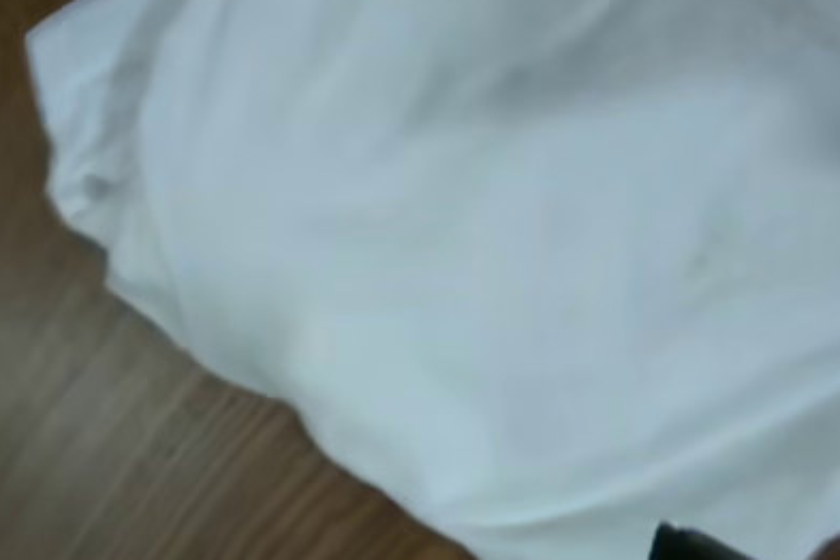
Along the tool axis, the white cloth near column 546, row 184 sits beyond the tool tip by 12.8 cm.
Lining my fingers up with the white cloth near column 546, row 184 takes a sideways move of 6.3 cm right.
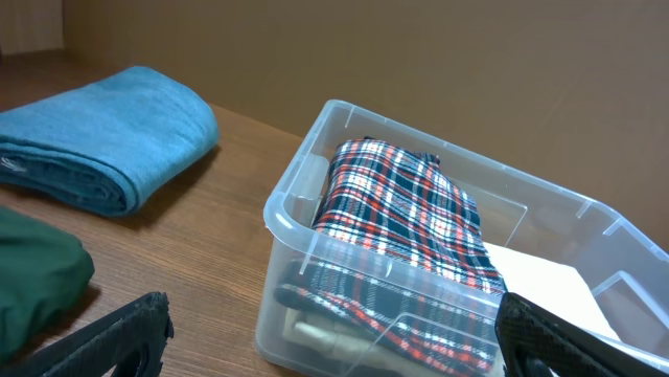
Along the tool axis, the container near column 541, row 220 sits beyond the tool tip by 31.3 cm.
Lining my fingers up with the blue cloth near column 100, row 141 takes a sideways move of 22.8 cm left.
